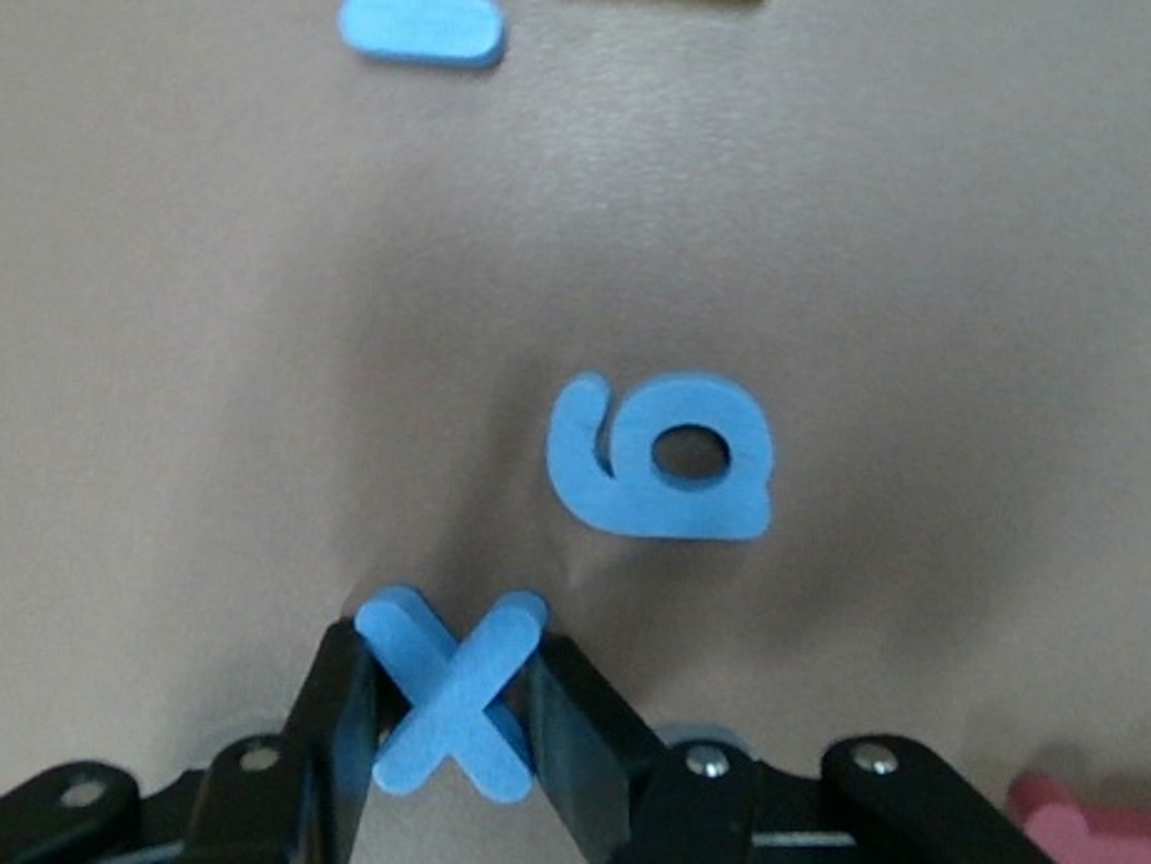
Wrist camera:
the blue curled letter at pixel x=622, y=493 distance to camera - 5.5in.
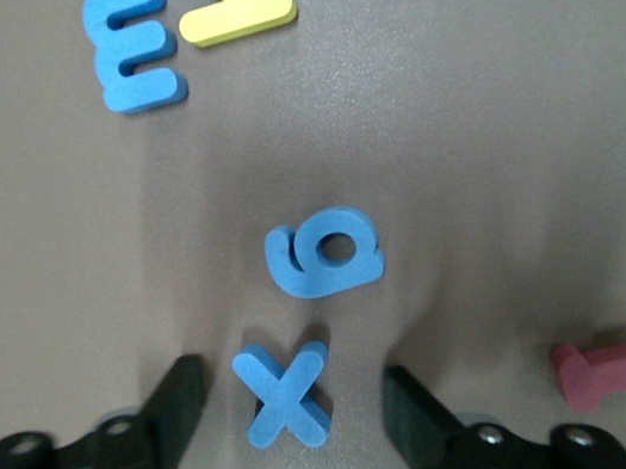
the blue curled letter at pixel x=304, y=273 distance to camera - 5.3in.
